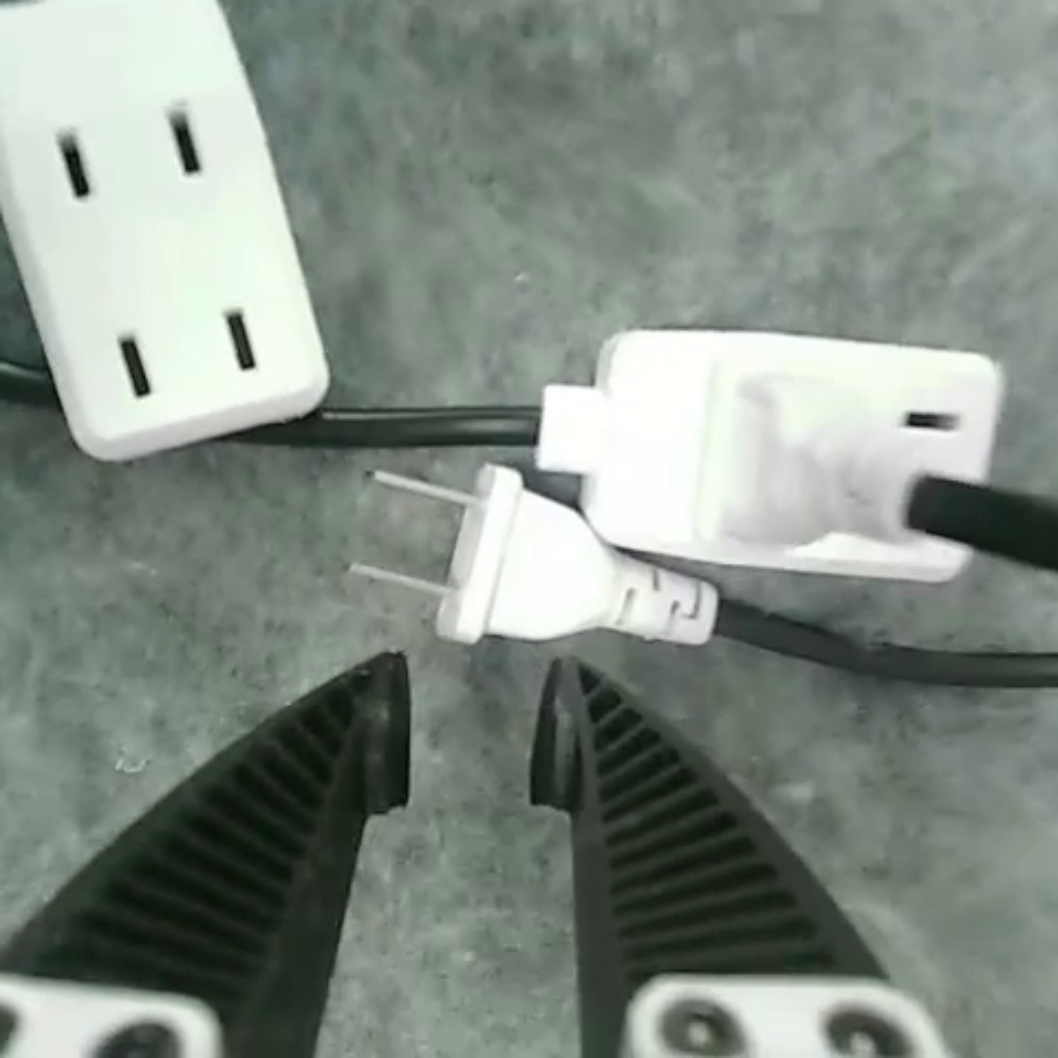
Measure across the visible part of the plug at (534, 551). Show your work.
True span ≈ 1.9 cm
Opposite edges: (534, 494), (534, 640)
Span in pixels = 640 - 494 = 146 px
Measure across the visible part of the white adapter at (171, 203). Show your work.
True span ≈ 2.9 cm
Opposite edges: (15, 247), (274, 175)
Span in pixels = sqrt((274 - 15)^2 + (247 - 175)^2) = 269 px
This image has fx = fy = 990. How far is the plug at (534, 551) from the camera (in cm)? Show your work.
Depth = focal length * true span / span in pixels = 990 * 1.9 / 146 = 12.9 cm
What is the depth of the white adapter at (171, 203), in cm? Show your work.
Depth = focal length * true span / span in pixels = 990 * 2.9 / 269 = 10.7 cm
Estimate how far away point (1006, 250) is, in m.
0.141
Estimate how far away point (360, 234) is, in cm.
13.2
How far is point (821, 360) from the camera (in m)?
0.118
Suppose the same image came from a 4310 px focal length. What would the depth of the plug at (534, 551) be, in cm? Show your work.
Depth = focal length * true span / span in pixels = 4310 * 1.9 / 146 = 56.1 cm
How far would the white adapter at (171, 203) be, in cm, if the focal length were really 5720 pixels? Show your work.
Depth = focal length * true span / span in pixels = 5720 * 2.9 / 269 = 61.7 cm
